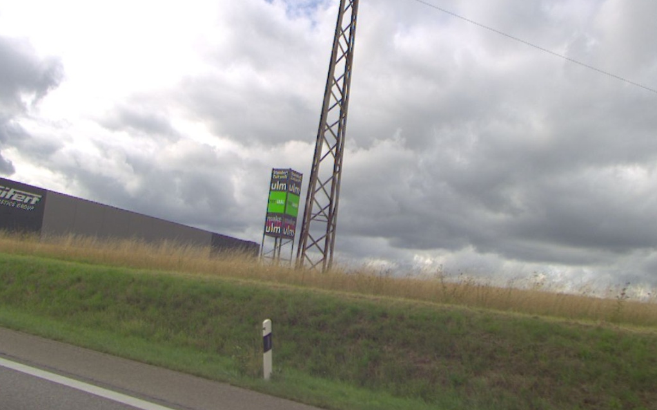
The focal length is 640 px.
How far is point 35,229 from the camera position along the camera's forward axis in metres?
25.3

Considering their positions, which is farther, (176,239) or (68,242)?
(68,242)

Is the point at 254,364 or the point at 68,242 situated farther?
the point at 68,242

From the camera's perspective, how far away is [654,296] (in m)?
14.6

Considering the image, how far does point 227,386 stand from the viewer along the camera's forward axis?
28.2 feet

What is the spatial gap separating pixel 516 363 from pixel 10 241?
62.6ft

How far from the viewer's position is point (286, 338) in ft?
39.3

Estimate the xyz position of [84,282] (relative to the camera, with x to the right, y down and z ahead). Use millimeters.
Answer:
(-6201, 1884, 15955)

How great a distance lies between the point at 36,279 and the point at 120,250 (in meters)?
3.79

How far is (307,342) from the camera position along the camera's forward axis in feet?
38.1

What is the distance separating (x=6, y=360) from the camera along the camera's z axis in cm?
805

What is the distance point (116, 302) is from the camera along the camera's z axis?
14.7m

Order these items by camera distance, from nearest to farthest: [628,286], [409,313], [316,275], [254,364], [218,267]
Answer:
[254,364], [409,313], [628,286], [316,275], [218,267]

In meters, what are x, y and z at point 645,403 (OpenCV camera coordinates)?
(4.50, 2.70, 8.85)

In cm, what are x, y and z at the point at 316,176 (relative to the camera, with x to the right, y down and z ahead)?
(-41, -88, 2091)

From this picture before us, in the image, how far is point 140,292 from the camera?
14.8m

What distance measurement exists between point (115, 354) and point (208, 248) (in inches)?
489

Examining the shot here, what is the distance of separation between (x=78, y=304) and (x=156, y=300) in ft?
6.69

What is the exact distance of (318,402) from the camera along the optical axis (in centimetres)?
825

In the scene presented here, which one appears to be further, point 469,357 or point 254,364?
point 469,357

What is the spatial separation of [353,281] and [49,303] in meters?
7.37

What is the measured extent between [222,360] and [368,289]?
5565mm

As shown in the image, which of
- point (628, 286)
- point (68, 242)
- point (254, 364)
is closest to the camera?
point (254, 364)
